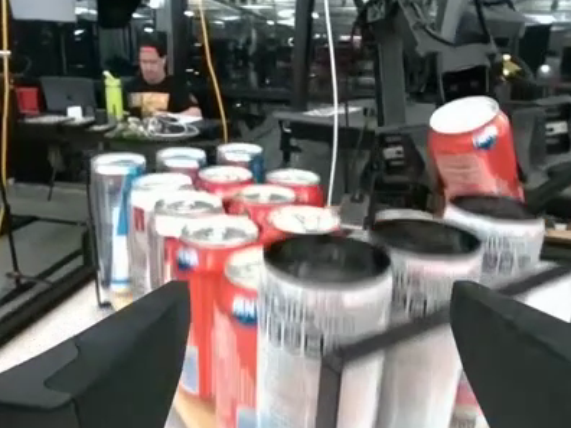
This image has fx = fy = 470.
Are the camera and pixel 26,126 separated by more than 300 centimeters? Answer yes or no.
no
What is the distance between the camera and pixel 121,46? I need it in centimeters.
328.5 centimeters
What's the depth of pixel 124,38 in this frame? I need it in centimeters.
326.5 centimeters
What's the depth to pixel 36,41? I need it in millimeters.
2691 millimeters
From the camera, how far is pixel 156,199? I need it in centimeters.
39.0 centimeters
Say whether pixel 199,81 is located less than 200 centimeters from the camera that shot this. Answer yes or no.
no
